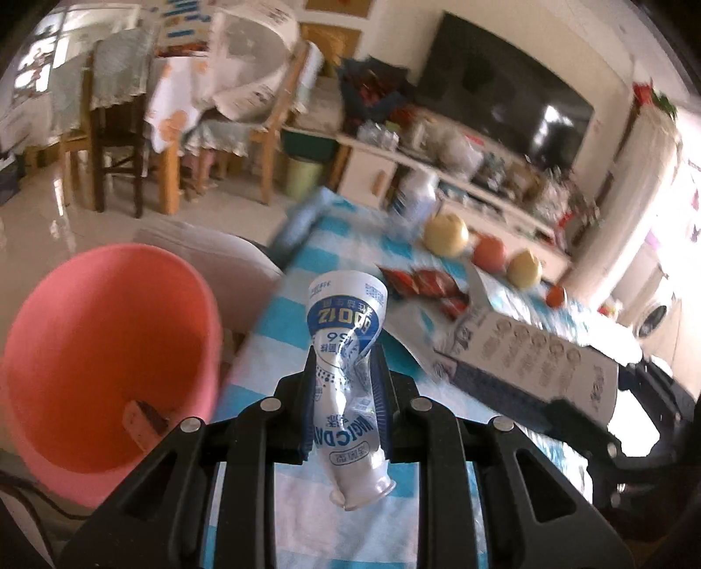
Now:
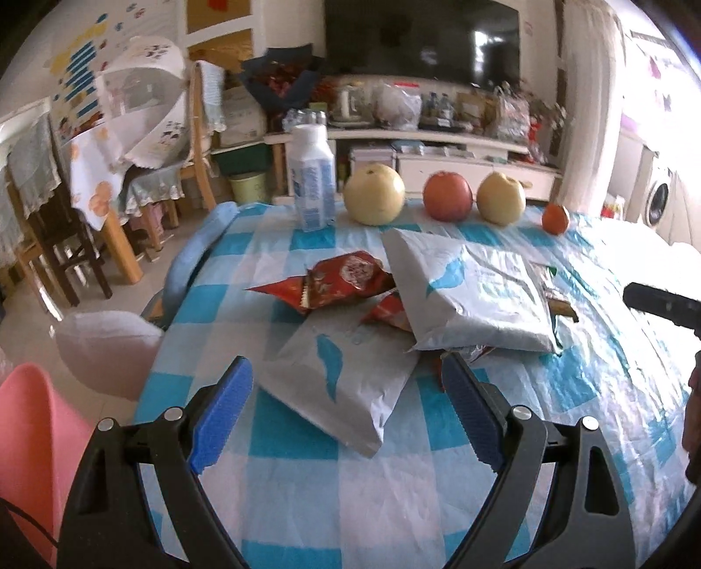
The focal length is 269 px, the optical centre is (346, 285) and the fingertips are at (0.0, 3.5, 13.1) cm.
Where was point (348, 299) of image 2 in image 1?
[437, 296]
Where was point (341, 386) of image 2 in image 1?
[434, 341]
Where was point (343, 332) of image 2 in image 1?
[432, 312]
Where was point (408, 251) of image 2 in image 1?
[481, 282]
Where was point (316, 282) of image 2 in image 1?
[422, 280]
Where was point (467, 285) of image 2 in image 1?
[503, 311]
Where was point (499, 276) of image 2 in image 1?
[517, 315]
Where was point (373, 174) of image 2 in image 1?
[453, 222]
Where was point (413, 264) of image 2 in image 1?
[483, 289]
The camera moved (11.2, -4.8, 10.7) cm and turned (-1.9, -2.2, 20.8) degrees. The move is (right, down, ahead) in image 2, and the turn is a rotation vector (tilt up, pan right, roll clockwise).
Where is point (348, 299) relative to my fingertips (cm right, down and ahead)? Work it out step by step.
In image 1: (437, 296)
Lens distortion: small
Without the rotation = (437, 296) rotated by (1.9, 2.2, -20.8) degrees = (445, 252)
Disparity in x = 445 − 348 = 97 px
Pixels from centre = 445 − 346 = 99 px
Depth = (focal length × move right − pixels from centre × move ahead) ÷ disparity = (269 × 11.2 − 99 × 10.7) ÷ 97 = (3012.8 − 1059.3) ÷ 97 = 1953.5 ÷ 97 = 20.1 cm
Right of the camera = (x − centre x) × depth ÷ focal length = (348 − 346) × 20.1 ÷ 269 = 0.1 cm
Down from the camera = (y − centre y) × depth ÷ focal length = (299 − 285) × 20.1 ÷ 269 = 1.0 cm
Offset = (right, down, depth) − fingertips = (0.1, 1.0, 20.1) − (0.0, 3.5, 13.1) = (0.1, -2.5, 7.0) cm
Between the fingers? no
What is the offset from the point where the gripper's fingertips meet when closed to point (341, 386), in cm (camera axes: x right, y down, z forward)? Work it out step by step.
In image 1: (434, 341)
Lens distortion: too large to triangulate
Depth ≈ 14.6 cm
Right of the camera ≈ -0.3 cm
Down from the camera ≈ 5.8 cm
Offset = (right, down, depth) − fingertips = (-0.3, 5.8, 14.6) − (0.0, 3.5, 13.1) = (-0.3, 2.3, 1.5) cm
Between the fingers? no
